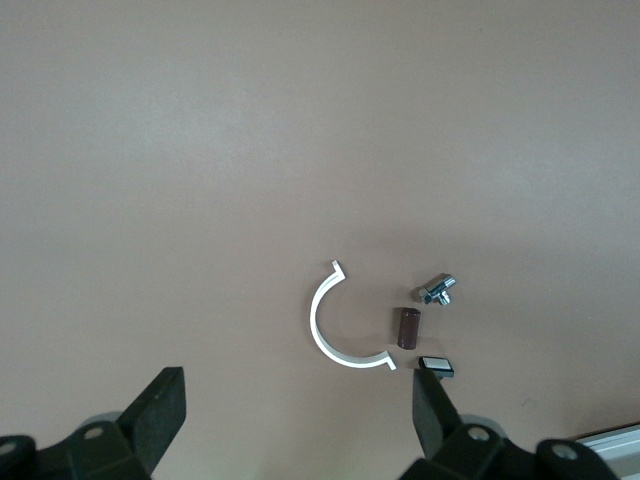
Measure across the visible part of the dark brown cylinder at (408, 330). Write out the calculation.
Physical size ~ 6.6 cm
Edge pixels: (406, 349), (411, 308)
Size in pixels = sqrt((411 - 406)**2 + (349 - 308)**2) = 41 px
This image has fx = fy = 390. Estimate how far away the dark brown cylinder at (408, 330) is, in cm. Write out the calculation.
Depth = focal length * physical size / size in pixels = 390 * 6.6 / 41 = 62.8 cm
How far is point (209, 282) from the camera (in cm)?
61.7
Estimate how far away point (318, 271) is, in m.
0.616
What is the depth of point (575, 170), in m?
0.595
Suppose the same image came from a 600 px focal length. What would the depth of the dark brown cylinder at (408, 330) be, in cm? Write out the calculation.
Depth = focal length * physical size / size in pixels = 600 * 6.6 / 41 = 96.6 cm
